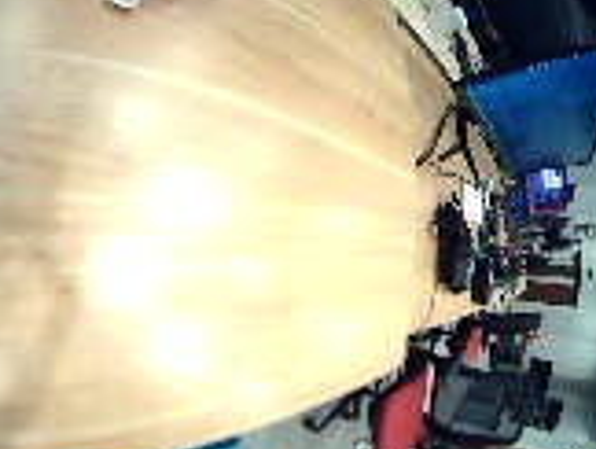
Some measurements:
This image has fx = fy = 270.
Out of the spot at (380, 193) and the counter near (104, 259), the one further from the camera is the spot at (380, 193).
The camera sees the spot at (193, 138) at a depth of 209 millimetres.
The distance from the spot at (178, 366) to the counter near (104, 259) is 102 millimetres.
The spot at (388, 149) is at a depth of 412 millimetres.
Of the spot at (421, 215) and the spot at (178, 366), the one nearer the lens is the spot at (178, 366).
